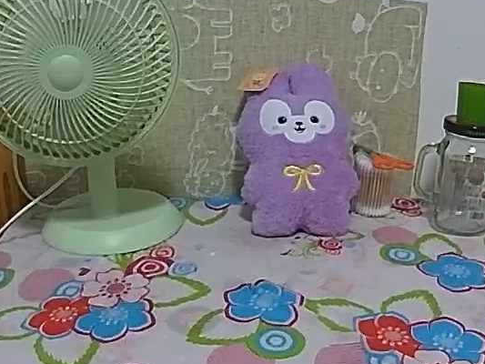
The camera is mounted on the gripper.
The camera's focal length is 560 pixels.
Which is closer: the green fan, the purple plush?
Answer: The green fan
Does the purple plush measure wider than 19 cm across?
Answer: Nope
